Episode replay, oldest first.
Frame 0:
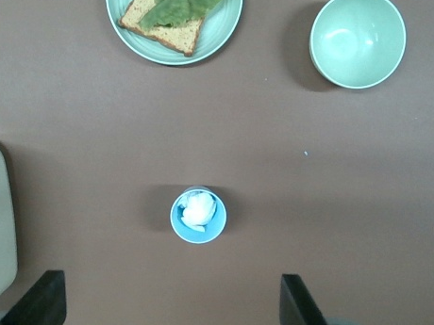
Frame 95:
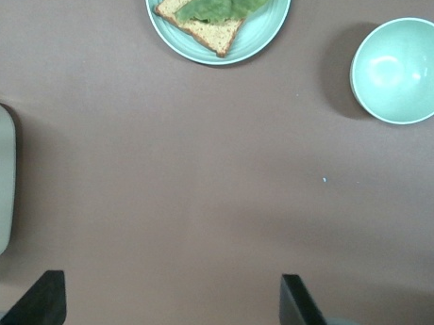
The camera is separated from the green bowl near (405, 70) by 0.517m.
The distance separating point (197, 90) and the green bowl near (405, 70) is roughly 0.291m.
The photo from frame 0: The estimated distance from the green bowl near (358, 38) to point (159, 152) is 0.348m.
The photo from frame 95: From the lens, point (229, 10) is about 0.490m away.
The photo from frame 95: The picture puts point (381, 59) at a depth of 0.515m.
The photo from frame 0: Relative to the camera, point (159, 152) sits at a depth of 0.571m.
